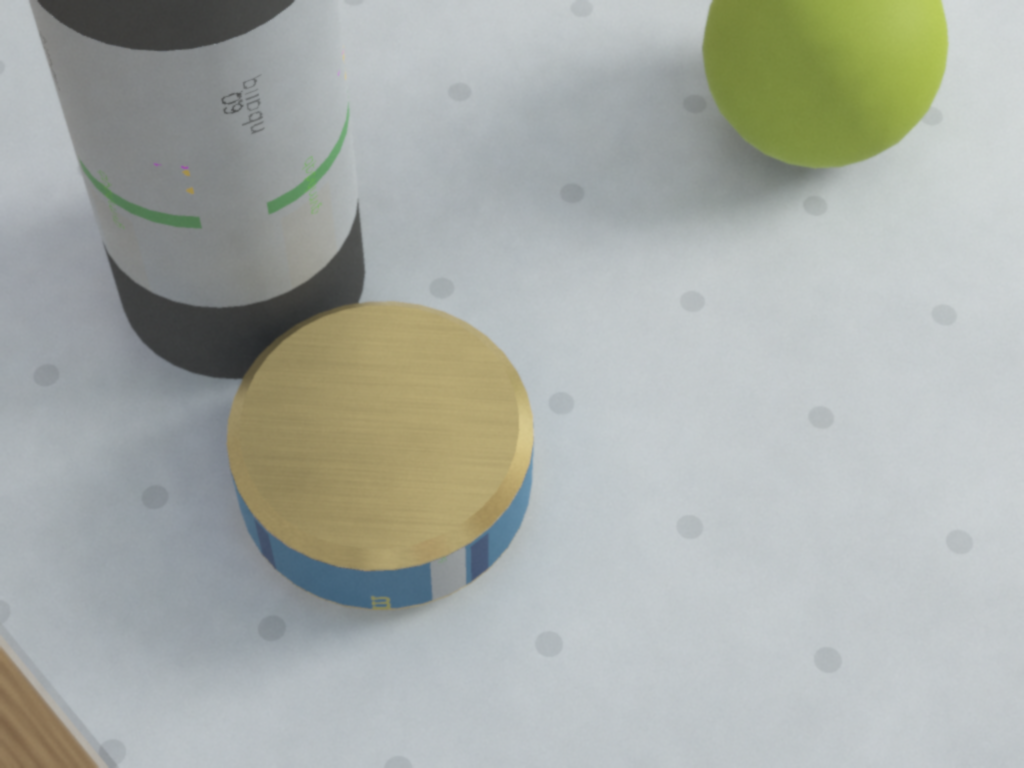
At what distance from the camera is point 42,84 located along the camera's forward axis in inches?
24.98

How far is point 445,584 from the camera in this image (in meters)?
0.53

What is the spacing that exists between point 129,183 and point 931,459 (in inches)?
9.60

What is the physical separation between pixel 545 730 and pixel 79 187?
23.3 cm

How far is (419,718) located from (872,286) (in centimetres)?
19.7

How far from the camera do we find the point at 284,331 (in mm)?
563

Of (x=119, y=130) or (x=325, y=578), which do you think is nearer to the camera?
(x=119, y=130)

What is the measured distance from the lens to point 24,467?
56.2 centimetres

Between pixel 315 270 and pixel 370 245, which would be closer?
pixel 315 270

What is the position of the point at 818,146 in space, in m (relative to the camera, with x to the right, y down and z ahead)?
(0.093, -0.072, 0.584)

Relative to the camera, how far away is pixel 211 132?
0.48 m

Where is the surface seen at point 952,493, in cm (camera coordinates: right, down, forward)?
(12.8, 3.2, 56.1)

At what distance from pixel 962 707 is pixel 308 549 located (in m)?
0.18

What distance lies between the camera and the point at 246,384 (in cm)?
53.8

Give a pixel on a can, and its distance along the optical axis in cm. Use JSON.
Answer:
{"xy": [382, 454], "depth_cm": 52.6}

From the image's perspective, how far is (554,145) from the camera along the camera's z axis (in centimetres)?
62.4

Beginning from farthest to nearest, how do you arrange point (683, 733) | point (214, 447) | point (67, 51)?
point (214, 447), point (683, 733), point (67, 51)

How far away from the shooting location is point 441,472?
1.717 ft
